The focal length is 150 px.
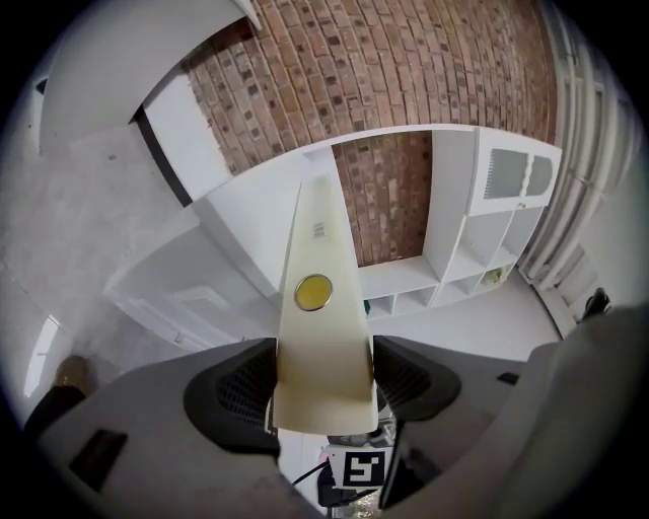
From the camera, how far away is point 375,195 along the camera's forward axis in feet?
2.312

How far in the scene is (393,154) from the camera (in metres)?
0.568

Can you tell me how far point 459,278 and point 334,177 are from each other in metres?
0.822

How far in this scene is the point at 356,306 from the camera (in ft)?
0.307

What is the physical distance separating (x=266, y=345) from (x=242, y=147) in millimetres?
794

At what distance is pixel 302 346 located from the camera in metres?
0.083

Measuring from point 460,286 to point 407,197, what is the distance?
765mm

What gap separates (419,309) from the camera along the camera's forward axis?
2.907 ft

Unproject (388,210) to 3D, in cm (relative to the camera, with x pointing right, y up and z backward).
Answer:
(33.0, 25.7, -75.8)

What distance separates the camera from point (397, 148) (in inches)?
21.61

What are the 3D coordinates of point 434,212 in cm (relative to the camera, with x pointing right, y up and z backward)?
(52.2, 22.6, -63.7)

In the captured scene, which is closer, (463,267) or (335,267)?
(335,267)

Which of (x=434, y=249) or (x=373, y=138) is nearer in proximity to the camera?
(x=373, y=138)

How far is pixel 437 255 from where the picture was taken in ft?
2.265

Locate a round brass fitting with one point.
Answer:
[311, 293]

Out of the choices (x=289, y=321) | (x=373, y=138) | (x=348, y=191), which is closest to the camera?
(x=289, y=321)

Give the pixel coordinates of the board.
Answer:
[316,336]

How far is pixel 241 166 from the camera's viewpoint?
605 mm

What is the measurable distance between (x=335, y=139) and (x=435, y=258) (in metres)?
0.749
